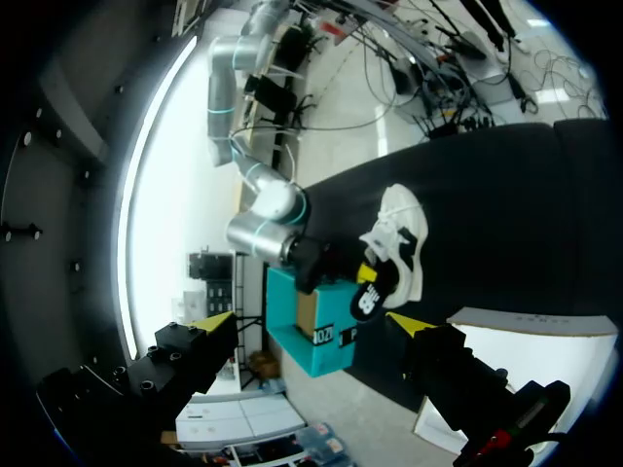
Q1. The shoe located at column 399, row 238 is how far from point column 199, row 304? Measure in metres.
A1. 2.90 metres

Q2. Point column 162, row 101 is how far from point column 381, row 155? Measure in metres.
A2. 3.63 metres

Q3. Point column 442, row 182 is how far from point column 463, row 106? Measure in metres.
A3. 0.90 metres

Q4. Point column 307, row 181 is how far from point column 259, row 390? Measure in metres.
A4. 3.30 metres

